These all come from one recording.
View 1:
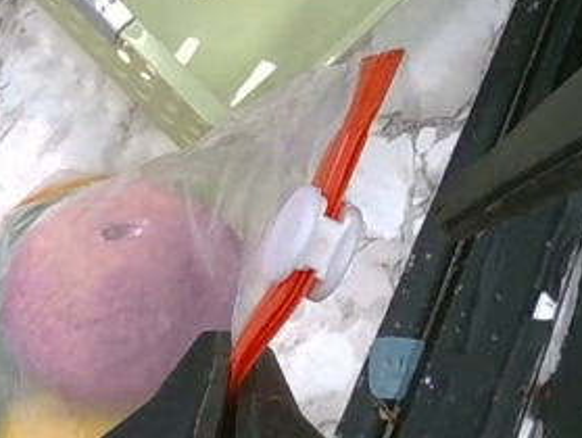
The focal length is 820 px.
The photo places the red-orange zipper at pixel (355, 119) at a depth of 5 inches.
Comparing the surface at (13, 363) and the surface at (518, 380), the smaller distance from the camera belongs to the surface at (13, 363).
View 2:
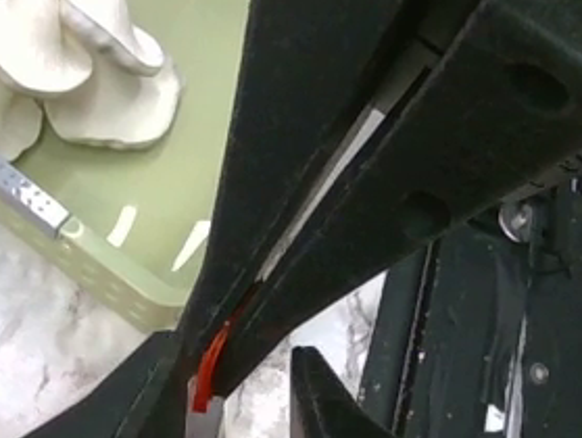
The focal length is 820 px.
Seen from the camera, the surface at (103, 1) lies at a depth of 16 inches.
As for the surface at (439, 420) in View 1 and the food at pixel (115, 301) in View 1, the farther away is the surface at (439, 420) in View 1.
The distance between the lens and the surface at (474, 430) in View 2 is 18 inches.
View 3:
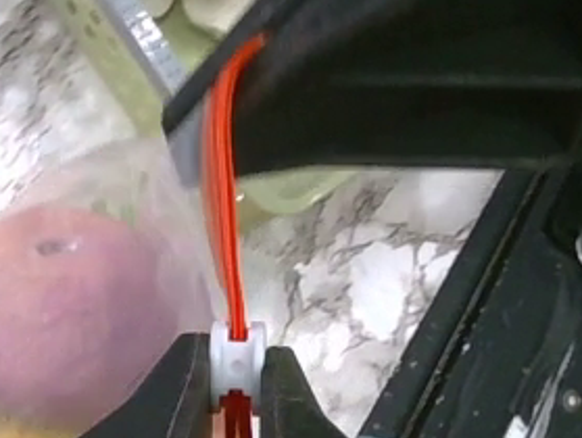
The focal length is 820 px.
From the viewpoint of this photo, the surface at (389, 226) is 18 inches away.
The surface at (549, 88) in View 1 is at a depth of 19 inches.
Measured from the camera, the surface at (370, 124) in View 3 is 7 inches away.
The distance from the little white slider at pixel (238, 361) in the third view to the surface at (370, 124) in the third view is 2 inches.
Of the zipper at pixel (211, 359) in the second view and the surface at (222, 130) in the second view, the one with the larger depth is the surface at (222, 130) in the second view.
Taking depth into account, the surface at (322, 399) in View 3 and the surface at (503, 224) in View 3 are 7 inches apart.
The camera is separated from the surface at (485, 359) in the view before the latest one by 19 inches.
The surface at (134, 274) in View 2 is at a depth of 13 inches.
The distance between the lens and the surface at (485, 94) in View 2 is 4 inches.
